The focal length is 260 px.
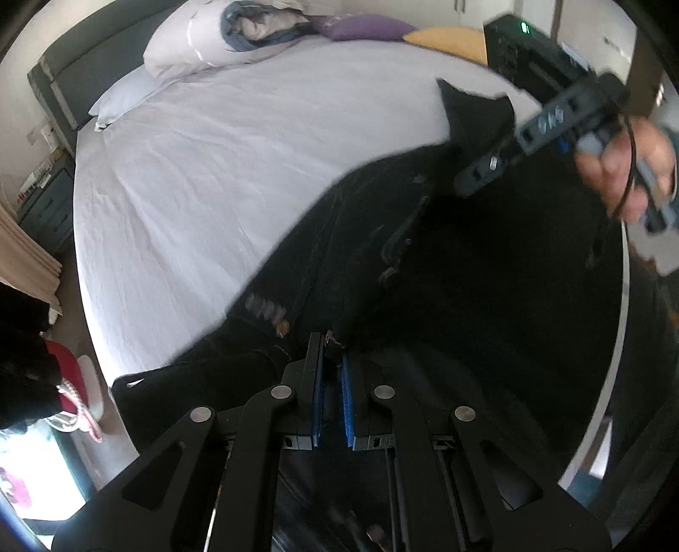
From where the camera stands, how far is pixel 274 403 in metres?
0.074

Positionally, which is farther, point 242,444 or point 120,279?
point 120,279

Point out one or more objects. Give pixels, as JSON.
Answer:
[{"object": "white bed sheet", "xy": [211, 169]}, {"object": "nightstand", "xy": [46, 199]}, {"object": "purple cushion", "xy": [364, 25]}]

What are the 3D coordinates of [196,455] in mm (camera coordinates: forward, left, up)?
(49, 35, -46)

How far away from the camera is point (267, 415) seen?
68 mm

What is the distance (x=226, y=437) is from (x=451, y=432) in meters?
0.066

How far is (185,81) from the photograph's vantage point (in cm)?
72.5

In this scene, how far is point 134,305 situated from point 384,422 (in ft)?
1.130

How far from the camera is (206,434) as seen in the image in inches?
2.26

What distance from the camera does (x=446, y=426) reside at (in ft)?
0.211

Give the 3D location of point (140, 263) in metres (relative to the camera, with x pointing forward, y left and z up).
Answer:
(0.306, 0.276, 0.015)

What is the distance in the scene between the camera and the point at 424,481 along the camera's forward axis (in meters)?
0.041

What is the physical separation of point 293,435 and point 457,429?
47mm

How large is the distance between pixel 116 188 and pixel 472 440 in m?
0.684

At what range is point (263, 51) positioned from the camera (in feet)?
2.200

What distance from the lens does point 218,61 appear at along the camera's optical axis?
61.3 centimetres

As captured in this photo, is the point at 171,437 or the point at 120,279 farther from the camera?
the point at 120,279

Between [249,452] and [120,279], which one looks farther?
[120,279]
